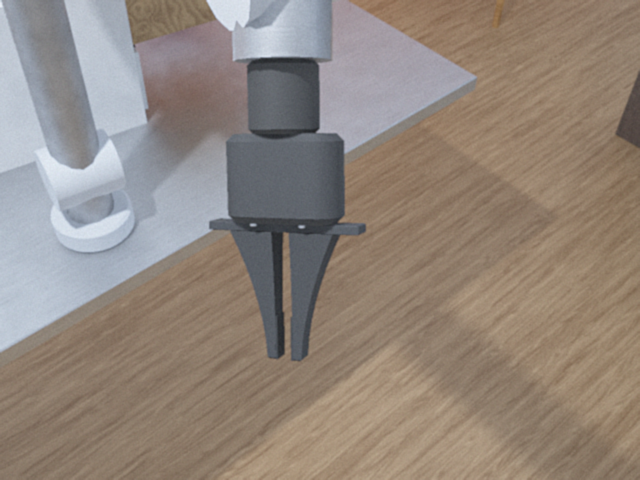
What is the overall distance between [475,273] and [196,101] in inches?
41.56

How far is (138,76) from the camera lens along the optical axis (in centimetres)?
117.4

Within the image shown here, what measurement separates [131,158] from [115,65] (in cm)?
14.0

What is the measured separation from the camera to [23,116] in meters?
1.112

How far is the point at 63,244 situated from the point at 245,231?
618 millimetres

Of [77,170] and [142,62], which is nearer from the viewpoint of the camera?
[77,170]

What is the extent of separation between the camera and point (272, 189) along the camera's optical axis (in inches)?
19.28

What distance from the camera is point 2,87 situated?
1.066 meters

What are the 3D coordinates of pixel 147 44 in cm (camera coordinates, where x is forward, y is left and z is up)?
(139.2, 31.2, 35.3)

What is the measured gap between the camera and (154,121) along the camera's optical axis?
1.242 metres

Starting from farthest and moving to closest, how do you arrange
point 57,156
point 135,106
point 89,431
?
point 89,431 > point 135,106 > point 57,156

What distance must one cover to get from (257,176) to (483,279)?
64.63 inches

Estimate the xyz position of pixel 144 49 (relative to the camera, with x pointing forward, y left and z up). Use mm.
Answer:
(1381, 314, 341)

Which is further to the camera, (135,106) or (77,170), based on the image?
(135,106)

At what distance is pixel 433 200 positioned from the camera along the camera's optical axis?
7.412 feet

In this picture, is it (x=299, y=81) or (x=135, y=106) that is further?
(x=135, y=106)

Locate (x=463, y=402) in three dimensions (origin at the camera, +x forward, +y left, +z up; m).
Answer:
(1.799, -0.335, -0.379)

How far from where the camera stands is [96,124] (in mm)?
1189

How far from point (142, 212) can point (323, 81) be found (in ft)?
1.360

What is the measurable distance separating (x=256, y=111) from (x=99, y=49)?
2.336 ft

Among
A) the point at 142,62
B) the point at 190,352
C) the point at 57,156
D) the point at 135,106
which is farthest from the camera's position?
the point at 190,352

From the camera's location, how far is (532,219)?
7.262 feet

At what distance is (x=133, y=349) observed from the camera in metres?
1.882
